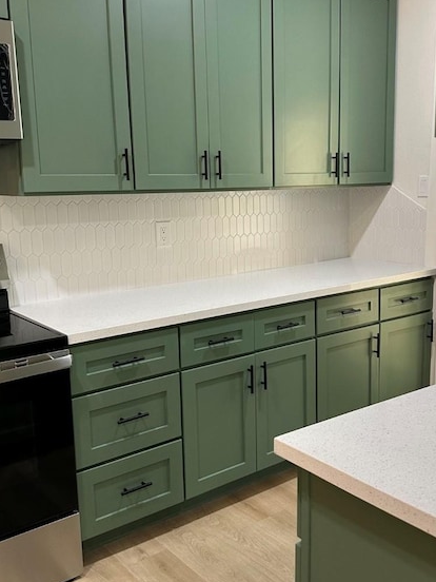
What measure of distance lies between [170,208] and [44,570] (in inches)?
65.1

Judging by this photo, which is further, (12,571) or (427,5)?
(427,5)

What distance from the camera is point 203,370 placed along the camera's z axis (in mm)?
2663

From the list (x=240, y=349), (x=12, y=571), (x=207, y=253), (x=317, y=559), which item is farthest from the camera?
(x=207, y=253)

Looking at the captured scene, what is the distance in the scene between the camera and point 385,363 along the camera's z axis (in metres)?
3.35

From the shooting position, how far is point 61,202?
9.26 ft

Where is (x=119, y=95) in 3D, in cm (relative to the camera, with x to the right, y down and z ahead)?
(-38, -77, 258)

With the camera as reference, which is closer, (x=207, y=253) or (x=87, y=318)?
(x=87, y=318)

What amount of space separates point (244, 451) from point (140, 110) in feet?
4.97

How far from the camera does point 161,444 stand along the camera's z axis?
8.54 ft

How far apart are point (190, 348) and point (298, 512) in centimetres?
131

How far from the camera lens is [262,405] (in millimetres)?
2884

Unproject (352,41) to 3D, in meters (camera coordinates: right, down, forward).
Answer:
(0.69, -1.28, 3.32)

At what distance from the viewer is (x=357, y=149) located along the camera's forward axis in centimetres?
345

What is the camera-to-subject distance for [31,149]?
241 cm

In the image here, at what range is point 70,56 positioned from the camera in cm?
246

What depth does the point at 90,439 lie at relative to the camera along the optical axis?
94.9 inches

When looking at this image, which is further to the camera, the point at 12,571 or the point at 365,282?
the point at 365,282

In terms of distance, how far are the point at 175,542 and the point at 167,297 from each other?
1011 mm

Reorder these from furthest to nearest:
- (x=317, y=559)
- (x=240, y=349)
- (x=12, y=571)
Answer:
(x=240, y=349) → (x=12, y=571) → (x=317, y=559)

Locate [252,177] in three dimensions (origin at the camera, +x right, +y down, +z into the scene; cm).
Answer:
(16, -53, 304)

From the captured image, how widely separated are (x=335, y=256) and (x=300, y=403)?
1170mm

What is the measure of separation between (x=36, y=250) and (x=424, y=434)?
1927mm
